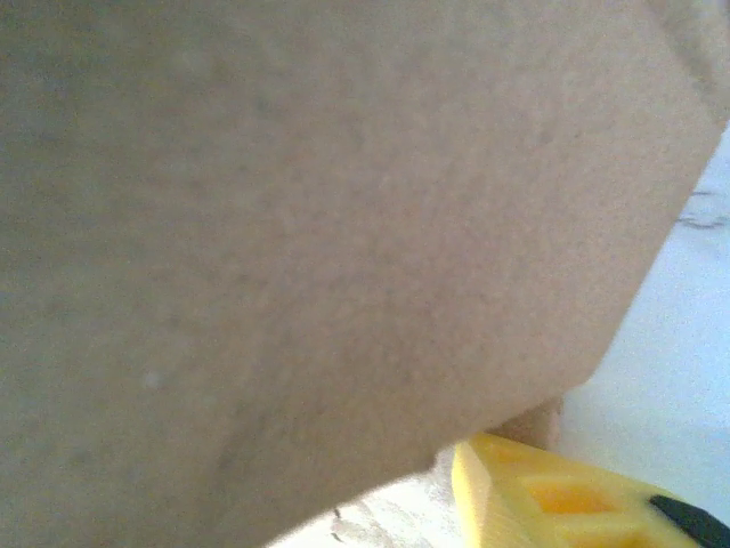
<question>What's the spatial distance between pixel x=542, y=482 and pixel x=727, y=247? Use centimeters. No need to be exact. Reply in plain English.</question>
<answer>The Euclidean distance from pixel x=542, y=482 to pixel x=727, y=247 measures 5 centimeters.</answer>
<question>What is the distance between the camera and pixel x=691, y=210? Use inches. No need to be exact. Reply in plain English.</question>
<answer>Pixel x=691, y=210 is at a depth of 3 inches.</answer>
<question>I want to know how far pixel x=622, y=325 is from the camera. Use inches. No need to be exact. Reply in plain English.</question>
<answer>In camera coordinates, pixel x=622, y=325 has a depth of 3 inches.</answer>
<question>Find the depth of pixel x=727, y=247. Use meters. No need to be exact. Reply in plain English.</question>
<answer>Pixel x=727, y=247 is at a depth of 0.07 meters.</answer>
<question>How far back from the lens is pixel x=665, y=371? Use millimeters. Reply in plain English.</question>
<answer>Measured from the camera, pixel x=665, y=371 is 76 millimeters away.</answer>
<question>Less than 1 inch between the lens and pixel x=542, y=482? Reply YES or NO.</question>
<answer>NO</answer>
